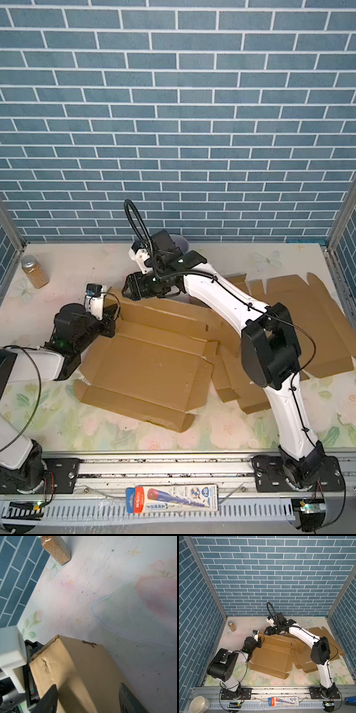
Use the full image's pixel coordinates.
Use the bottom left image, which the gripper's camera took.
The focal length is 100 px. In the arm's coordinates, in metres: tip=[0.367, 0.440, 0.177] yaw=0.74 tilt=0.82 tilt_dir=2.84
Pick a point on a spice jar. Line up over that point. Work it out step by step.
Spice jar: at (56, 548)
Spot straight below the gripper: (89, 687)
Offset right in the image ≈ -0.159 m
Offset up in the image ≈ 0.333 m
Image right, in the arm's axes = (cos(yaw), sin(yaw)) = (cos(0.74), sin(0.74)) = (0.738, 0.674)
Image up, in the arm's axes = (-sin(yaw), cos(yaw)) = (-0.674, 0.738)
Move = offset right · image right + offset up · image up = -0.159 · (0.738, 0.674) + 0.333 · (-0.674, 0.738) = (-0.342, 0.139) m
Goal = tip + move = (0.367, 0.440) + (-0.342, 0.139) = (0.025, 0.579) m
Distance to move = √((-0.342)² + 0.139²) = 0.369 m
Lined up before moving (within 0.02 m)? 0.369 ≥ 0.02, so no
